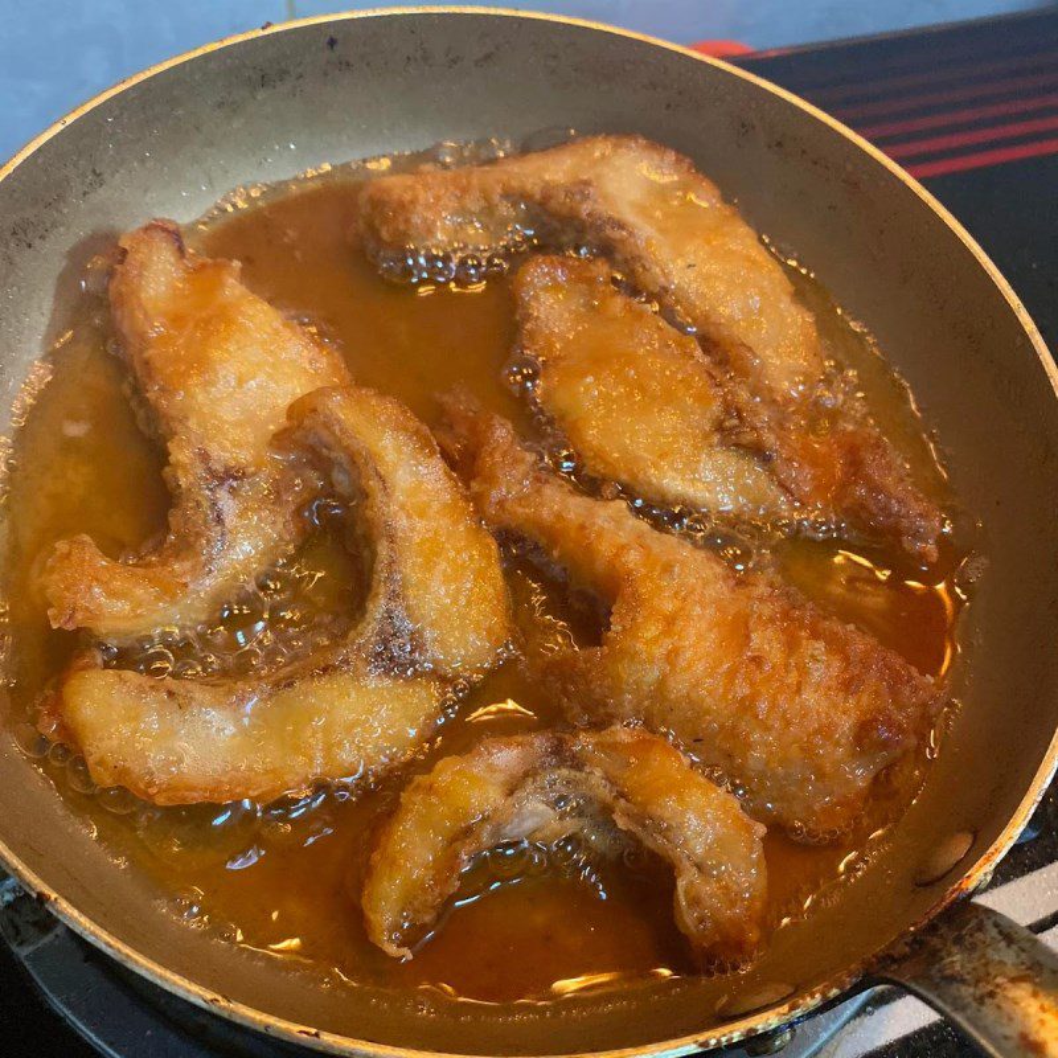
Give me a length estimate for the fried fish steak seen at [685, 283]. Report lengths in centimetres. Spell it out.
fourteen centimetres
